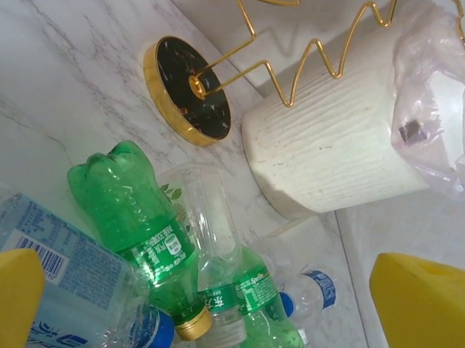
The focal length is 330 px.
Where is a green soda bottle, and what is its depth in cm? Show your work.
Location: (115, 189)
Edge pixels: (96, 153), (206, 331)
Apparent span = √((206 - 96)² + (331 - 153)²) = 209 px
Actual span ≈ 16.0 cm
Distance = focal length · actual span / apparent span = 330 · 16.0 / 209 = 25.3 cm
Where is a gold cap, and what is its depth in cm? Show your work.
Location: (191, 330)
Edge pixels: (180, 337), (211, 316)
Apparent span = √((211 - 180)² + (337 - 316)²) = 37 px
Actual span ≈ 2.9 cm
Distance = focal length · actual span / apparent span = 330 · 2.9 / 37 = 25.9 cm
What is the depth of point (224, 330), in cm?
27.4
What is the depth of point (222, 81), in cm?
56.4
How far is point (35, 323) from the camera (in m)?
0.160
